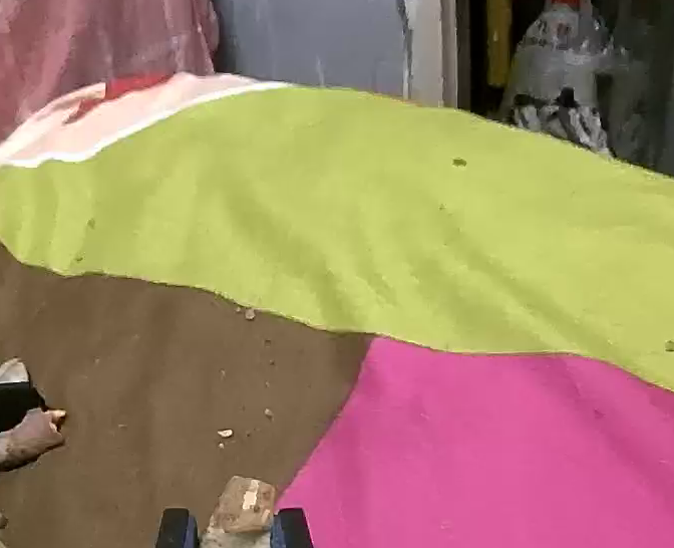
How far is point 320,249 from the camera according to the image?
8.59 inches

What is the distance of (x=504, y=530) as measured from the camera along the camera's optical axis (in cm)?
12.7

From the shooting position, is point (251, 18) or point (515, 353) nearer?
point (515, 353)

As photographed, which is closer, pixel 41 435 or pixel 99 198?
pixel 41 435

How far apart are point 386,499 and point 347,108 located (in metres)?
0.23

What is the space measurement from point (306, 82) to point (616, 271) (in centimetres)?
59.1

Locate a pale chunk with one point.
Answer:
(238,547)

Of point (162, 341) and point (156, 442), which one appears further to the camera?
point (162, 341)

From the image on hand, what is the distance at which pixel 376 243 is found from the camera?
21.8 cm

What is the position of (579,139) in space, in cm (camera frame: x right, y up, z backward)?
(58.0, 32.9, -136.6)

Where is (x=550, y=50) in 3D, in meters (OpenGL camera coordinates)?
(0.542, 0.560, -1.405)

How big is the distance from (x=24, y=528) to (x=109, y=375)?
57 mm

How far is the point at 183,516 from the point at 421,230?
0.466 feet

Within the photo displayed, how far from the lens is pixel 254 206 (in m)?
0.24

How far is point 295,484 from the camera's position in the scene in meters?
0.14

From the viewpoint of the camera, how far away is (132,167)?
0.28m

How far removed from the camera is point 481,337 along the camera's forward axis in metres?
0.18

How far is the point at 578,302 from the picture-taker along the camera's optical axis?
183mm
